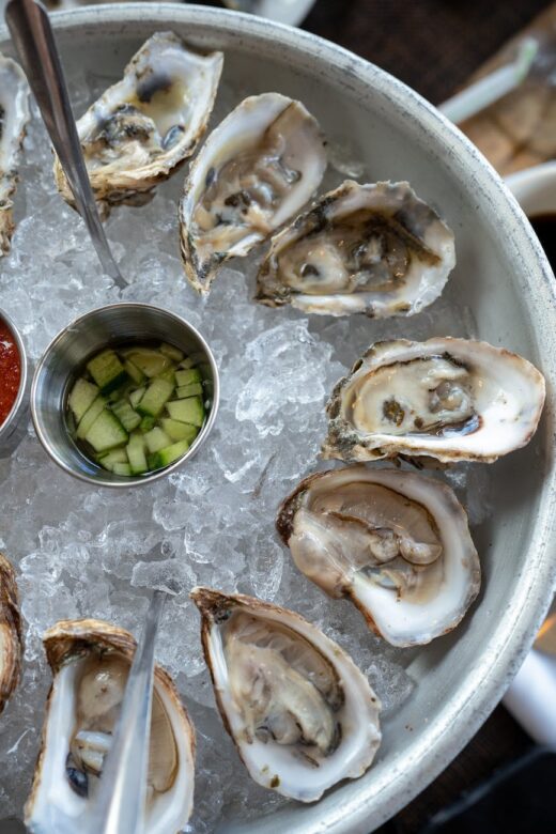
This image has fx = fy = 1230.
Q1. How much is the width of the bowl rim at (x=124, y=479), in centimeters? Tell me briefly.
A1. Width-wise, the bowl rim at (x=124, y=479) comes in at 6.5 centimeters.

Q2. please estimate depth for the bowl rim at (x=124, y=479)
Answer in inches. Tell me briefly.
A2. The depth of the bowl rim at (x=124, y=479) is 16.4 inches.

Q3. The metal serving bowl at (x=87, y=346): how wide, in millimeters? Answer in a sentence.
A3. A grasp on the metal serving bowl at (x=87, y=346) requires a jaw opening of about 64 millimeters.

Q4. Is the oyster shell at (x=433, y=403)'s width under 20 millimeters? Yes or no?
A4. no

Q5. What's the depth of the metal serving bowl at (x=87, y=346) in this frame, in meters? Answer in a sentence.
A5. The camera sees the metal serving bowl at (x=87, y=346) at a depth of 0.431 meters.

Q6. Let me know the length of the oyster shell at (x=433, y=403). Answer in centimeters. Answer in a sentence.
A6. The object referred to as the oyster shell at (x=433, y=403) is roughly 7.4 centimeters long.

